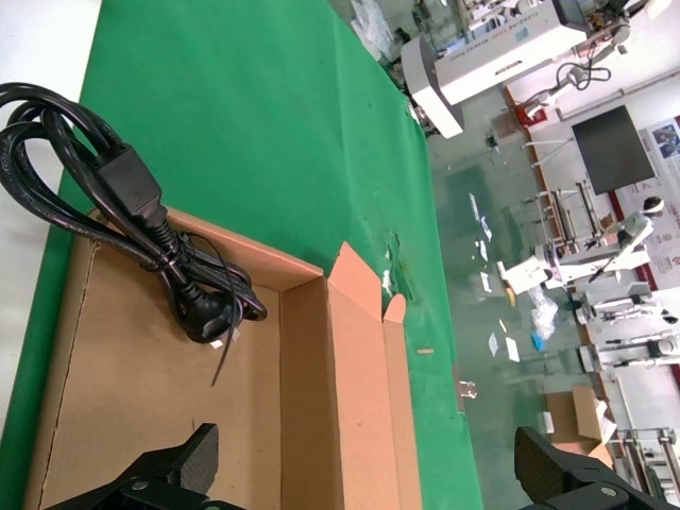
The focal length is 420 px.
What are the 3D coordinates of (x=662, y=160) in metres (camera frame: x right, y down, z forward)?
(4.402, -1.332, 5.656)

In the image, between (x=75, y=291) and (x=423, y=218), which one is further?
(x=423, y=218)

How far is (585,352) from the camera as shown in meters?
5.57

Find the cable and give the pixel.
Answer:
(129, 203)

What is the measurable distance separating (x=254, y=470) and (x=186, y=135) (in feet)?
0.87

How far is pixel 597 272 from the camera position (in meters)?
4.84

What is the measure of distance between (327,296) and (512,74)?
2.89 meters

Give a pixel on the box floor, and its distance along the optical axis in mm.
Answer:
[139, 394], 248 mm

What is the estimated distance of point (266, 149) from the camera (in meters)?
0.42

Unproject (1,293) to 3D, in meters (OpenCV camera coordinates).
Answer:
(-0.170, 0.018, 0.205)

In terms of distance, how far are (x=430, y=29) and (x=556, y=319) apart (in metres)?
3.58

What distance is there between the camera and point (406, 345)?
536 mm

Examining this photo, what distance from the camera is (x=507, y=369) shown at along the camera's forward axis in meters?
3.29

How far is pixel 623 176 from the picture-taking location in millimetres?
5762

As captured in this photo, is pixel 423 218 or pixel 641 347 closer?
pixel 423 218

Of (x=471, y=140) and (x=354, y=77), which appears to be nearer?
(x=354, y=77)

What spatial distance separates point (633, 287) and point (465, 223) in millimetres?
3819

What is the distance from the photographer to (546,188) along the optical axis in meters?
6.26

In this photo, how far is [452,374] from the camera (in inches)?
24.62
